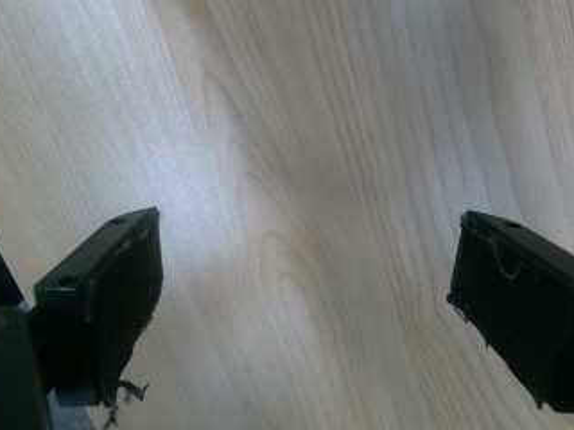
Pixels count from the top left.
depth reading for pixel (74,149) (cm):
17.1
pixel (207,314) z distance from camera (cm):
19.0
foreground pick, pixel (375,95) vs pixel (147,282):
pixel (147,282)
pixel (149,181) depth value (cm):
17.5
